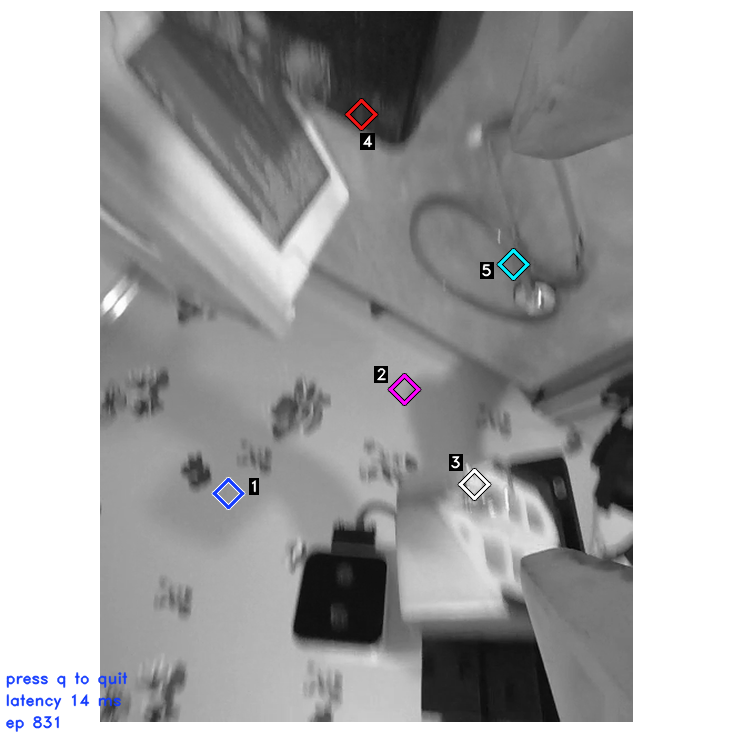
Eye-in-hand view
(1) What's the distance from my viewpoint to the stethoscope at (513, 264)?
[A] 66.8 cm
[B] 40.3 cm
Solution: B
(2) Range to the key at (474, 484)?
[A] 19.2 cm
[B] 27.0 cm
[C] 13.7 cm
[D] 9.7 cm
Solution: C
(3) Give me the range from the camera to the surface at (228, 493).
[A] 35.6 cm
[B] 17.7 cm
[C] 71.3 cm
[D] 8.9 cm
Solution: C
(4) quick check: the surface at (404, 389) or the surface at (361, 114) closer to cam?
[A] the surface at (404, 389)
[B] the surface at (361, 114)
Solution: B
